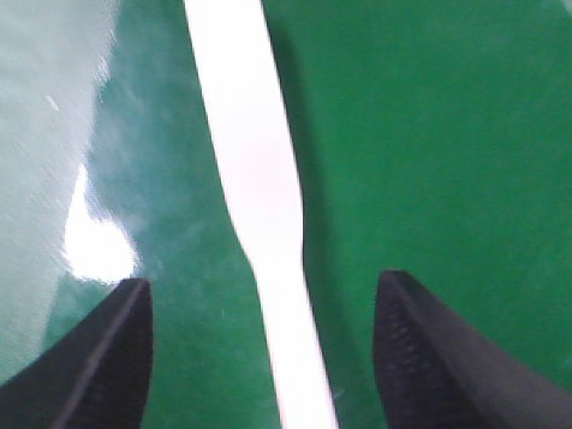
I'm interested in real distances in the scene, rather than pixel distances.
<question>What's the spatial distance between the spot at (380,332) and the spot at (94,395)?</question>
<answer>About 5.7 cm.</answer>
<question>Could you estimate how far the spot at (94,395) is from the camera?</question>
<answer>About 8.4 cm.</answer>
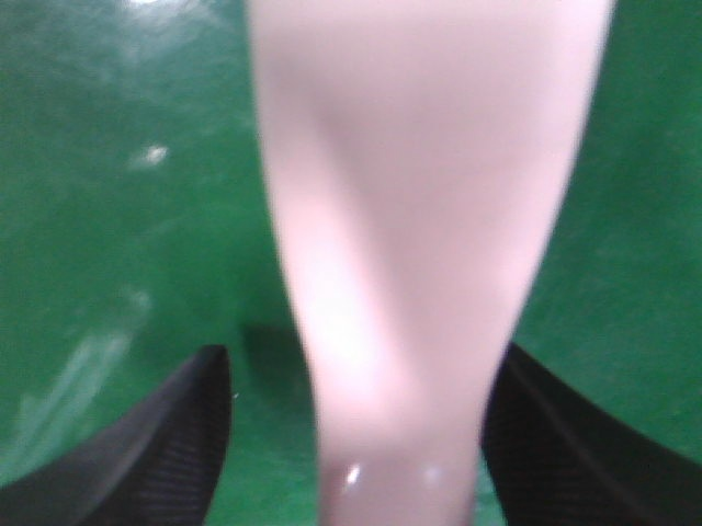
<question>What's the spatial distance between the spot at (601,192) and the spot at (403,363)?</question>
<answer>About 7.5 cm.</answer>
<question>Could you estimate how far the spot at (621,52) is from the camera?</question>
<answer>About 11.8 cm.</answer>
